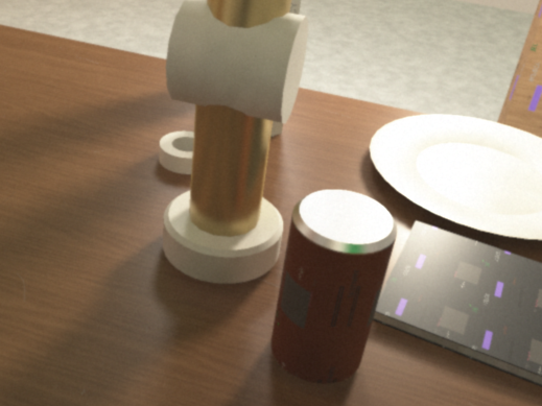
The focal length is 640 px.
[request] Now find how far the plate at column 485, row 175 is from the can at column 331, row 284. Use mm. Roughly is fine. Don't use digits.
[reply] three hundred eighty-eight millimetres
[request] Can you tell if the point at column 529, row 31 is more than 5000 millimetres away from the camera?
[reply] no
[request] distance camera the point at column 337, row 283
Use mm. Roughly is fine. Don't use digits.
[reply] three hundred eighty-six millimetres
